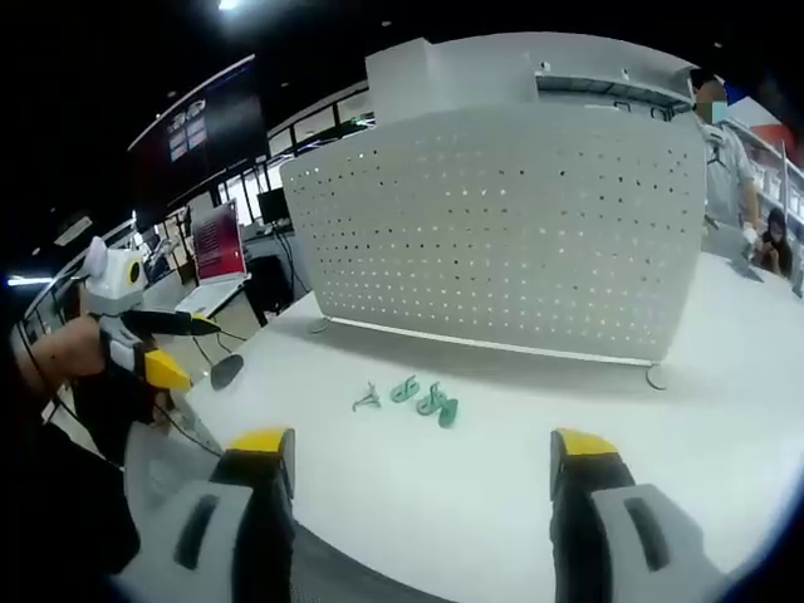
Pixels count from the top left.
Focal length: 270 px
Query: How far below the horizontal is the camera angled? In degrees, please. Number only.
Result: 28
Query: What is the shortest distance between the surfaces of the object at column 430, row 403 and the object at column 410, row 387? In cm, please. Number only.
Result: 2.2
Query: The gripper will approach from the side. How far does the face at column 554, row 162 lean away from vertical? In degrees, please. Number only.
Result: 0
